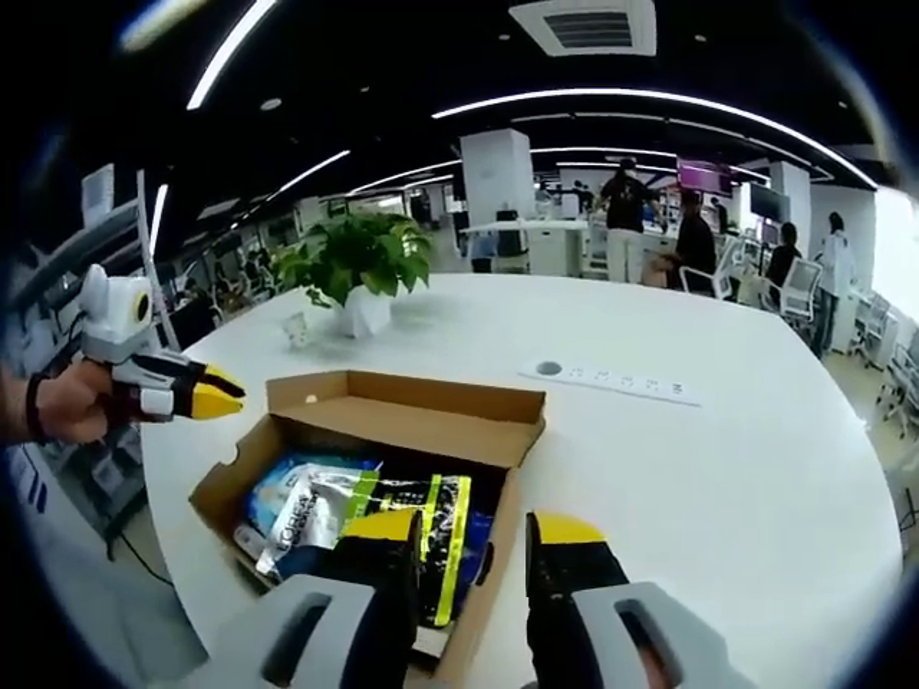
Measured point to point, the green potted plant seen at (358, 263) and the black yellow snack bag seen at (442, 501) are 0.52 metres apart.
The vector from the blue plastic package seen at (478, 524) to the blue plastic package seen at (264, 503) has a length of 0.23 metres.
